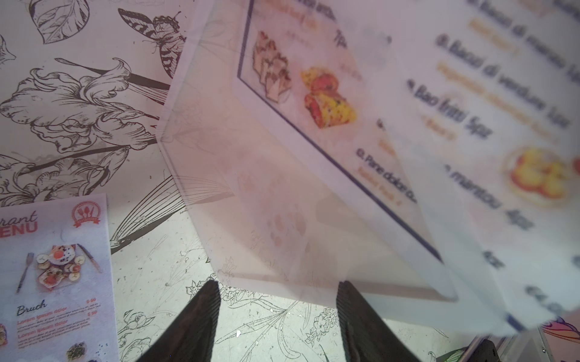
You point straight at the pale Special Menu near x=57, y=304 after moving 187 millimetres to the left and 79 millimetres down.
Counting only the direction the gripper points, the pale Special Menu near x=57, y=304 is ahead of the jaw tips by 44 millimetres.
